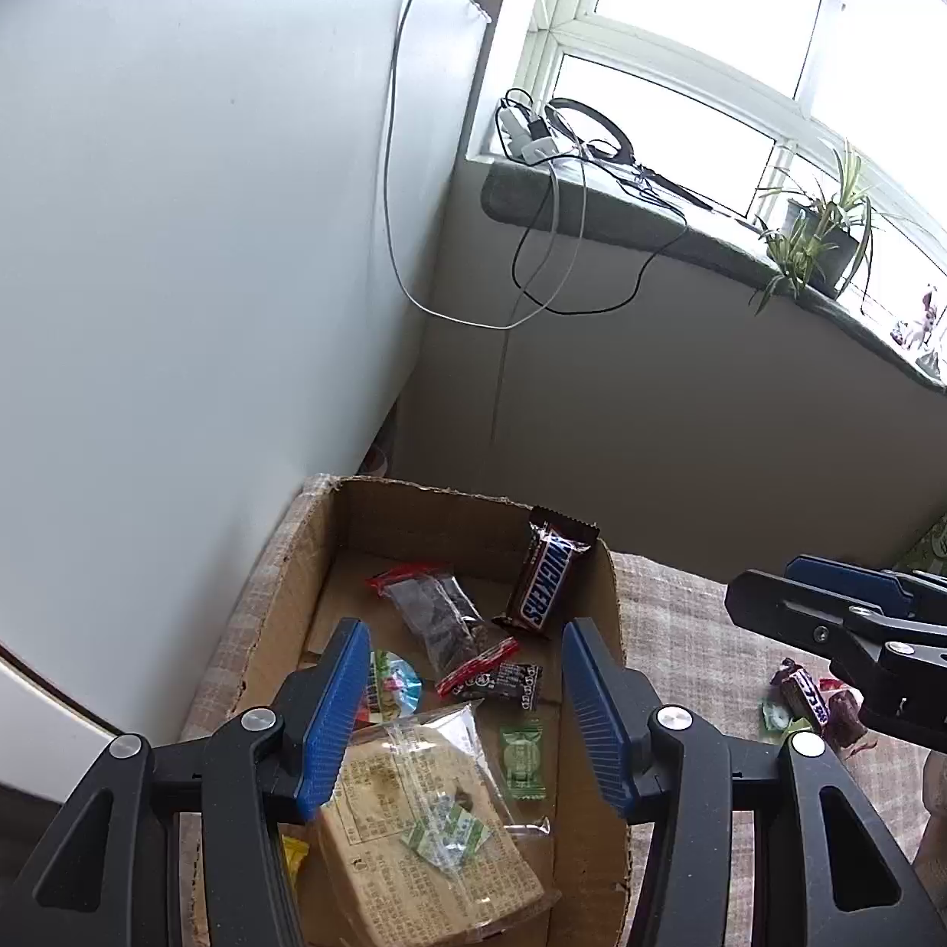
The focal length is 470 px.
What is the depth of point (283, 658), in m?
0.219
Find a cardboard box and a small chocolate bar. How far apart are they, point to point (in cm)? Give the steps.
Cardboard box: pixel (367, 525), depth ~ 28.5 cm
Small chocolate bar: pixel (562, 539), depth ~ 26.7 cm
Difference in the image plane ~ 11.6 cm
Depth difference = 28.5 - 26.7 = 1.8 cm
Straight-line distance = sqrt(difference in the image plane**2 + depth difference**2) = sqrt(11.6**2 + 1.8**2) = 11.7 cm
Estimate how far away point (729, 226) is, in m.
0.755
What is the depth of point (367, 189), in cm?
27.3
